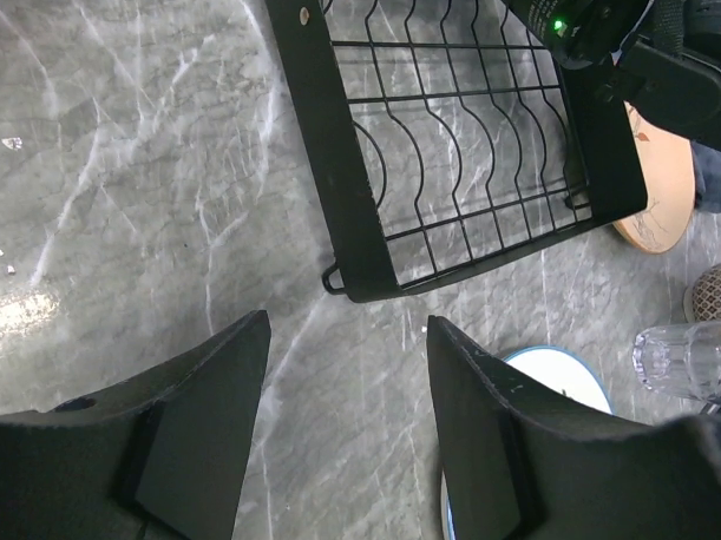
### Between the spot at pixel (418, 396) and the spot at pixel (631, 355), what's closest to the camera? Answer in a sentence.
Measured from the camera, the closer of the spot at pixel (418, 396) and the spot at pixel (631, 355) is the spot at pixel (418, 396).

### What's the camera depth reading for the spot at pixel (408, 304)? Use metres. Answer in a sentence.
Measured from the camera, the spot at pixel (408, 304) is 0.324 m away.

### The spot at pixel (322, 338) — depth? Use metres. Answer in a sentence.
The picture puts the spot at pixel (322, 338) at a depth of 0.286 m.

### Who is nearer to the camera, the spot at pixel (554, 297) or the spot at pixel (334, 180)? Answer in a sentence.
Between the spot at pixel (334, 180) and the spot at pixel (554, 297), the nearer to the camera turns out to be the spot at pixel (334, 180).

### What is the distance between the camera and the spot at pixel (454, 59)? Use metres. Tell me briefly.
The spot at pixel (454, 59) sits 0.379 m from the camera.

